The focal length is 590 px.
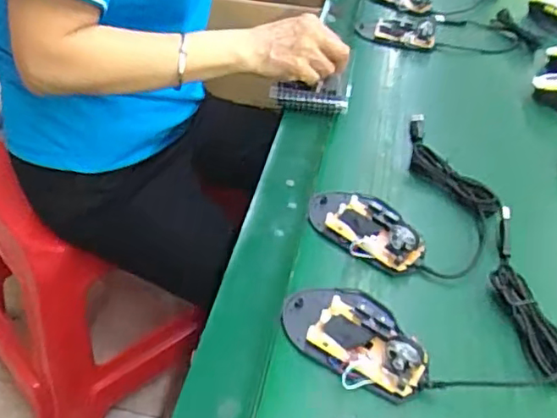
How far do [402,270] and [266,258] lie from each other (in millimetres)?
111

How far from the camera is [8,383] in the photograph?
1.13m

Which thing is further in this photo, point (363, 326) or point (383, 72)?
point (383, 72)

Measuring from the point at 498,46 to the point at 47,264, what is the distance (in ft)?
2.29

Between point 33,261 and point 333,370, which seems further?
point 33,261

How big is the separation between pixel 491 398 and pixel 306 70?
0.39 m

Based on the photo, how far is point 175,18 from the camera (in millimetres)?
732

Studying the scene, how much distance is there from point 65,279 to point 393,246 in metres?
0.54

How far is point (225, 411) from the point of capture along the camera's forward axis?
1.226ft

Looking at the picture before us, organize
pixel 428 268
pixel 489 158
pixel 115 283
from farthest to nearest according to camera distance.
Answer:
pixel 115 283 → pixel 489 158 → pixel 428 268

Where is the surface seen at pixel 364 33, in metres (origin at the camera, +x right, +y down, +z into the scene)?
(0.116, -0.236, 0.787)

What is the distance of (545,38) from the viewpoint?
81.2 centimetres

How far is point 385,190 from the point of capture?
55.4 cm

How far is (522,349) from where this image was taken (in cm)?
42.2

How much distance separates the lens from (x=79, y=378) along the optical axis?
94.2 cm

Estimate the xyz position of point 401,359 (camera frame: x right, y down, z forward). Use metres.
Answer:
(0.082, 0.101, 0.392)

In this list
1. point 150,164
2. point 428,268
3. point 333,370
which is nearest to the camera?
point 333,370

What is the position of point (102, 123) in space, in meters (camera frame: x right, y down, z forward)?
(-0.215, -0.105, 0.715)

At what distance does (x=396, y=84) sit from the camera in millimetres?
720

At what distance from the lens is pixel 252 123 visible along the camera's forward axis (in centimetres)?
104.2

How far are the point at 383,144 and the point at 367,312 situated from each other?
0.761 feet

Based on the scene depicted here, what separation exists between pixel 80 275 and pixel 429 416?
0.59m

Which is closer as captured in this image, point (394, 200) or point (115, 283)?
point (394, 200)
